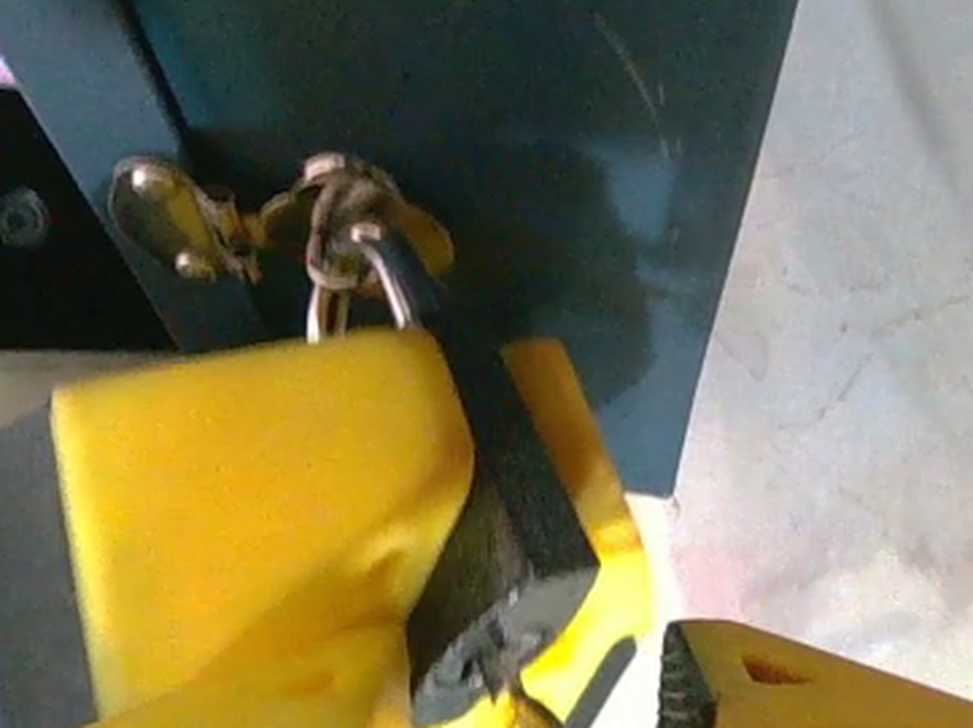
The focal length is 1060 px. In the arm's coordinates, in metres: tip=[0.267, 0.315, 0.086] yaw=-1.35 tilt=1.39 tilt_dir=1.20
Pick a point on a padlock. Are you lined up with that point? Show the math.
Padlock: at (502, 508)
Going straight down, the gripper lands at: (537, 680)
Gap right in the image ≈ 0.006 m (measured parallel to the ground, though from here the point appears left of the landing spot)
Gap up in the image ≈ 0.015 m
Image right, in the arm's axes = (cos(yaw), sin(yaw)) = (cos(-1.35), sin(-1.35)) = (0.219, -0.976)
Image up, in the arm's axes = (-sin(yaw), cos(yaw)) = (0.976, 0.219)
Move = gap right · image right + gap up · image up = 0.006 · (0.219, -0.976) + 0.015 · (0.976, 0.219) = (0.016, -0.003) m
Target = tip + move = (0.267, 0.315) + (0.016, -0.003) = (0.283, 0.312) m
Length of the move = √(0.016² + (-0.003)²) = 0.016 m
Lined up (within 0.02 m)? 0.016 < 0.02, so yes
